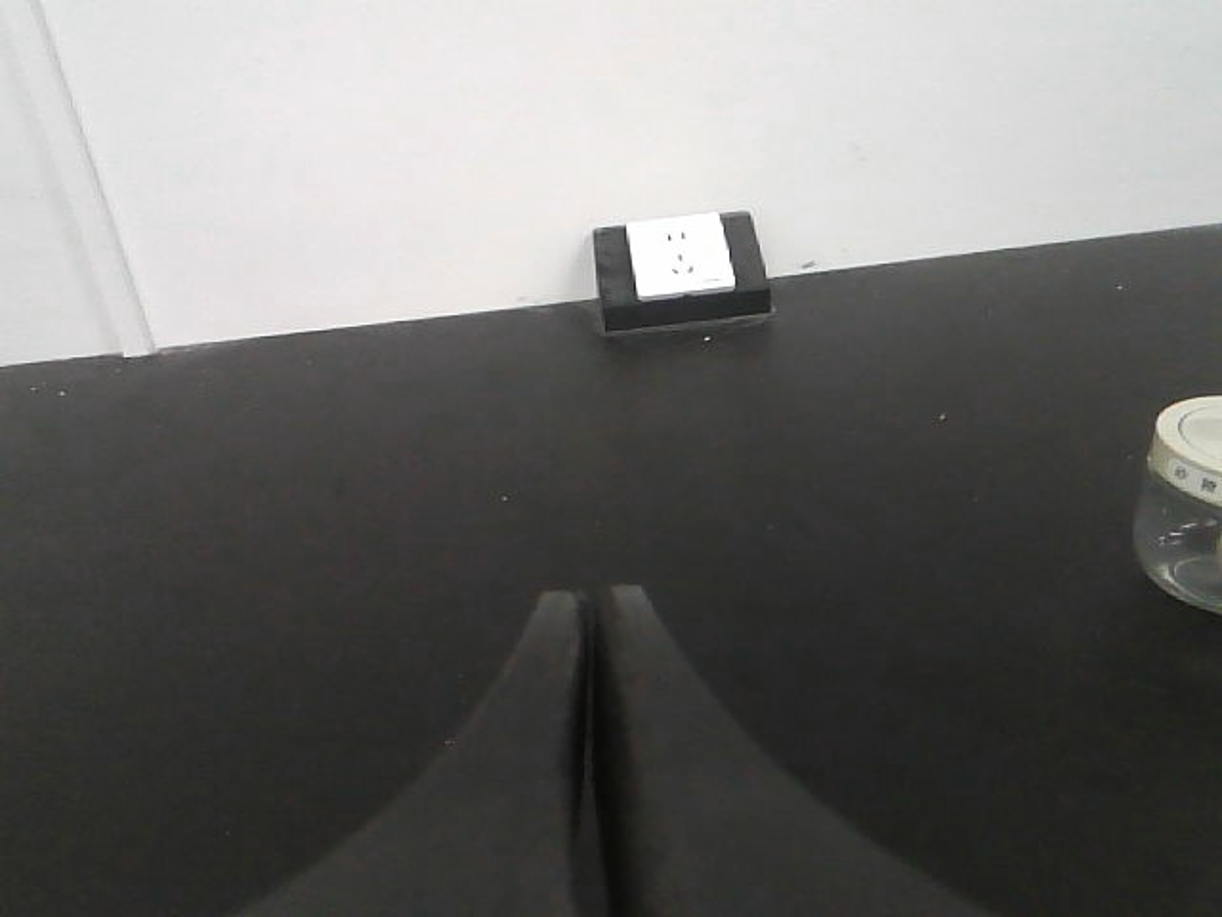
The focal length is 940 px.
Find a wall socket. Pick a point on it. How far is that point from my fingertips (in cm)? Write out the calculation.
Where the fingertips would meet: at (590, 649), depth ≈ 12.0 cm
Wall socket: at (680, 253), depth ≈ 82.9 cm
Forward = object depth - fingertip depth = 82.9 - 12.0 = 70.9 cm
Right of the fingertips ≈ 8.1 cm
Down from the fingertips ≈ -17.3 cm
Total distance = √(forward² + right² + down²) = √(70.9² + 8.1² + (-17.3)²) = 73.4 cm
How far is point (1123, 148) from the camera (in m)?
0.871
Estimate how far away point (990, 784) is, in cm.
36.7
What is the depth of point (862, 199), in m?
0.874
